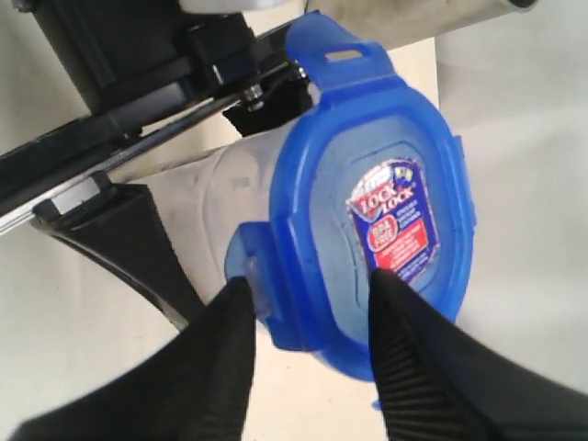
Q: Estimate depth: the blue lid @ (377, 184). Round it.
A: Around 12 cm.
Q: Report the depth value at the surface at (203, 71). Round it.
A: Around 13 cm.
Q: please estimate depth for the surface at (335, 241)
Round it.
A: Around 12 cm.
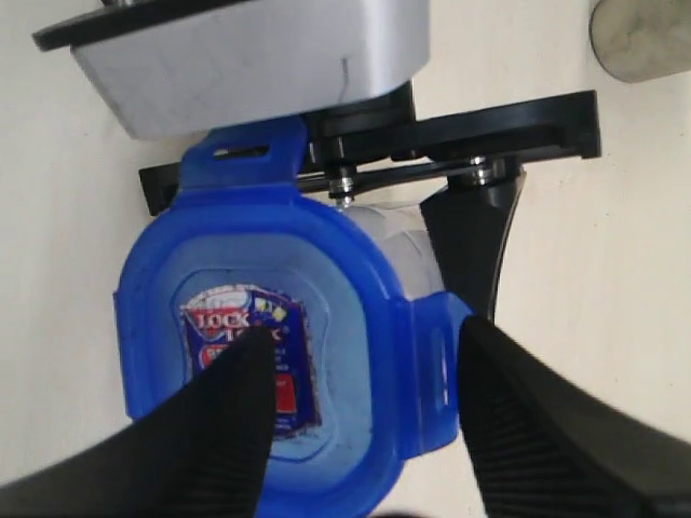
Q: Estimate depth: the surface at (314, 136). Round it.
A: Around 15 cm.
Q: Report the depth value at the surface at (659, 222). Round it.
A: Around 36 cm.
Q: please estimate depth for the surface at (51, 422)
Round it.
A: Around 24 cm.
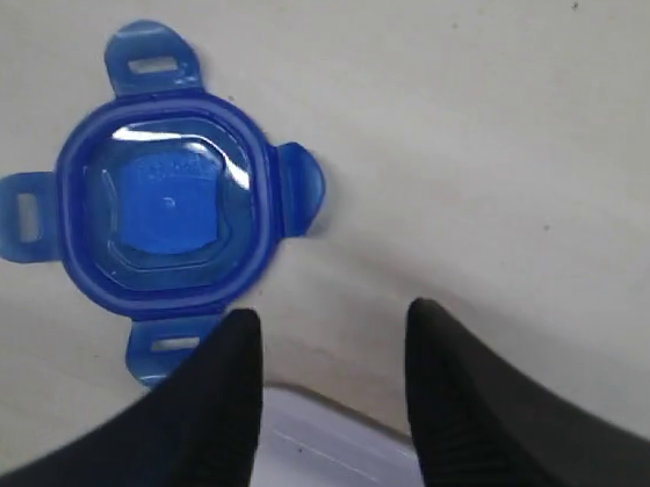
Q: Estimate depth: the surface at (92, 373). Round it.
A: Around 21 cm.
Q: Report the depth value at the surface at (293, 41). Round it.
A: Around 20 cm.
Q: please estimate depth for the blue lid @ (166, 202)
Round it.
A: Around 21 cm.
